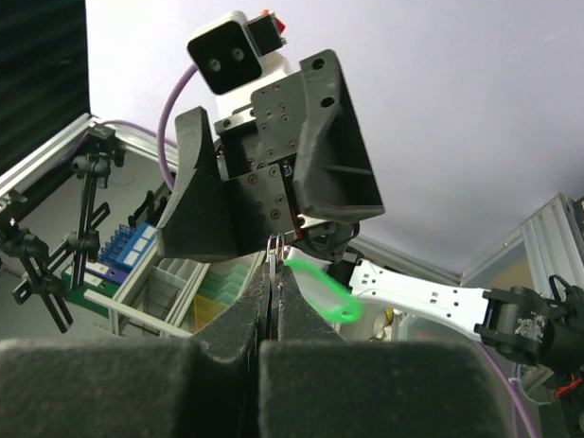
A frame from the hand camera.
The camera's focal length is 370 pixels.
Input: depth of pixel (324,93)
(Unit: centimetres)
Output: It's about 20 centimeters away.
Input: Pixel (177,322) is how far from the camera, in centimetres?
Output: Looks like 203 centimeters.
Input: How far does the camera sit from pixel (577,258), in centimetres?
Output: About 57 centimeters.
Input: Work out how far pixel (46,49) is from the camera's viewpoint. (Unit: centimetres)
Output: The depth is 251 centimeters.
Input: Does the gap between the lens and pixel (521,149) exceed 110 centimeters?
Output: no
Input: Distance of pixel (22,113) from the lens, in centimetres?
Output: Pixel (22,113) sits about 245 centimeters away.
